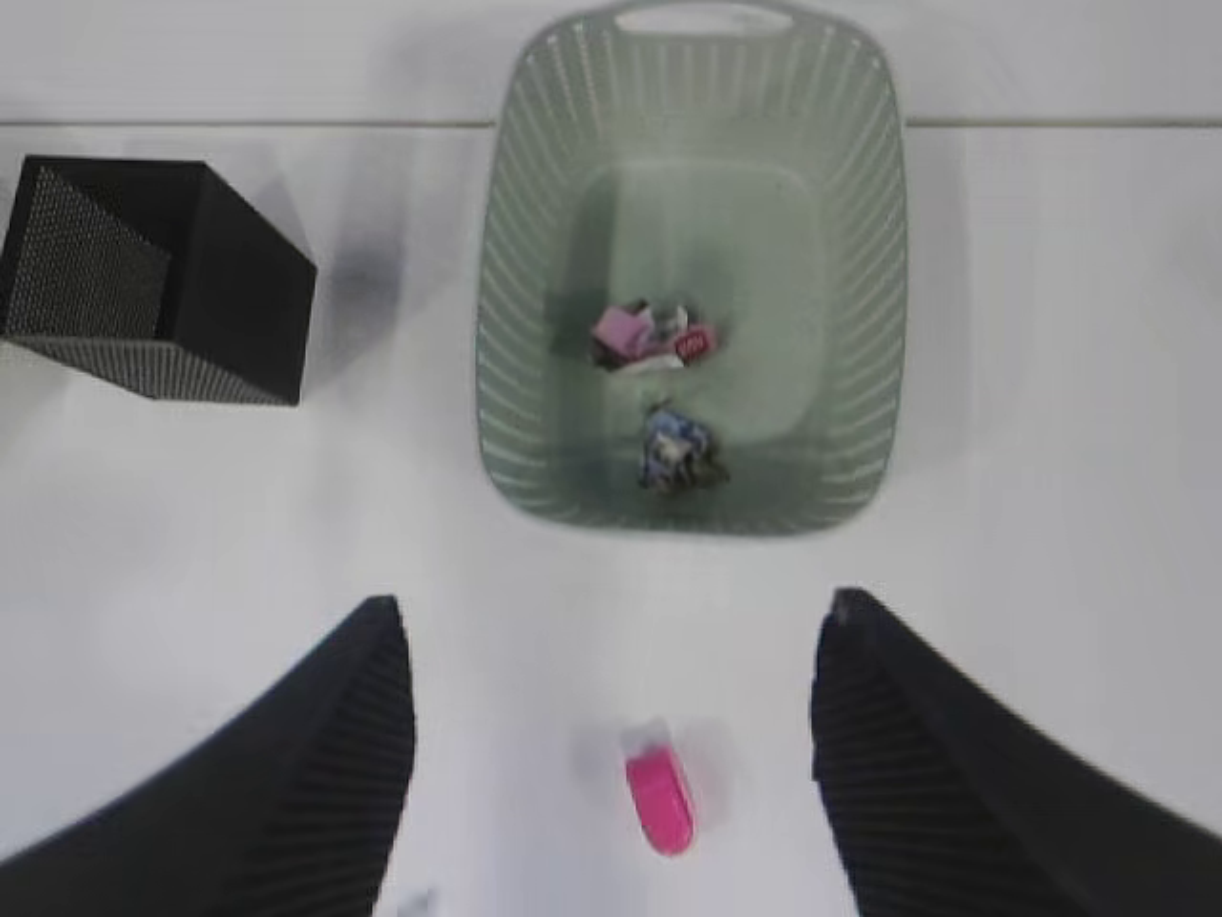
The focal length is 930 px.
A string stretched from the basket near (545, 287) to the pink sharpener near (661, 795) would measure 22cm.
The pink sharpener is roughly 2cm across.
Comparing the basket with the pink sharpener, the object at greater depth is the basket.
The pen holder lies at roughly 43cm from the camera.
The physical length of the pink sharpener comes to roughly 4cm.
